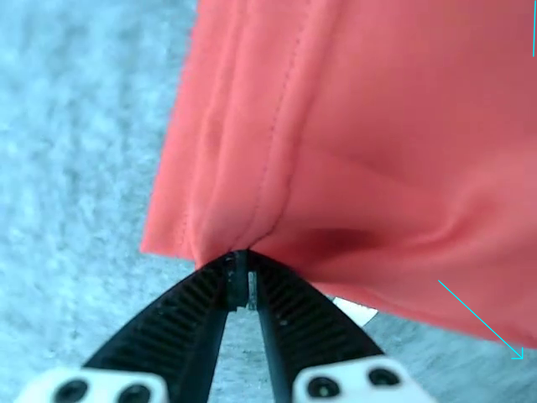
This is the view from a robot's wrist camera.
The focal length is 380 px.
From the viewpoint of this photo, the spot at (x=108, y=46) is 0.079 meters away.
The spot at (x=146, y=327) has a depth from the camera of 0.092 meters.
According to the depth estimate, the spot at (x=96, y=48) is 0.079 meters from the camera.
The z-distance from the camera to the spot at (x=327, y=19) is 0.079 meters.
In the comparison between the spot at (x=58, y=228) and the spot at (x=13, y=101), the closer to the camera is the spot at (x=13, y=101).
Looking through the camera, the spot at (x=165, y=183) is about 0.099 meters away.
